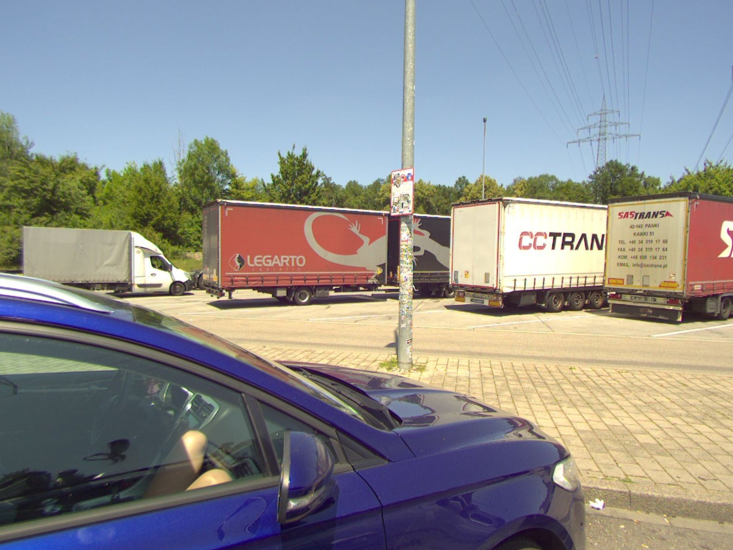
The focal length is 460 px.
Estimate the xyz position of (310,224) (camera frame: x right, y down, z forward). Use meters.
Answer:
(-2.36, -2.01, 19.10)

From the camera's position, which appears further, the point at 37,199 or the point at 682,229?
the point at 37,199

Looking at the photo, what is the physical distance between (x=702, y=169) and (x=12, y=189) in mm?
56267

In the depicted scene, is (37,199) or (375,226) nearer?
(375,226)

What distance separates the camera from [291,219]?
1863cm

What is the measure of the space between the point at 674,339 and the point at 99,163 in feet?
162

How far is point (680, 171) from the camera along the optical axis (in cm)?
3970

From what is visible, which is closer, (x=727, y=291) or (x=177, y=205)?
(x=727, y=291)

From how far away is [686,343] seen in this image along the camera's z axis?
34.8 ft

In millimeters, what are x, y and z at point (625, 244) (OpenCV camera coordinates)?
(8824, -1002, 16158)

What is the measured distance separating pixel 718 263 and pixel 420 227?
1134 centimetres

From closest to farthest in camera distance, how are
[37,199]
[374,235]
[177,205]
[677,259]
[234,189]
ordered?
1. [677,259]
2. [374,235]
3. [37,199]
4. [234,189]
5. [177,205]

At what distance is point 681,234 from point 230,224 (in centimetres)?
1512

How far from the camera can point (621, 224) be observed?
53.3 ft

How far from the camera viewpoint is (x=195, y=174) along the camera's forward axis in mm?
39589

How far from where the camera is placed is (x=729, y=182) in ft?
125

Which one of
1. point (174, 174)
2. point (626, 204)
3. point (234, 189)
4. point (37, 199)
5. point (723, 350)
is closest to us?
point (723, 350)

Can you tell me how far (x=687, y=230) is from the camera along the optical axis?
14.9 m

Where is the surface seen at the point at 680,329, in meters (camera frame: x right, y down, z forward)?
(8.77, 1.48, 13.26)

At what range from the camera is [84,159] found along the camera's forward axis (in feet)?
156

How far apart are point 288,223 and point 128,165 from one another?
3295cm

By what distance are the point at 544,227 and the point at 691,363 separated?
979cm

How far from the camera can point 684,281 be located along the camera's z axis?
49.4 ft
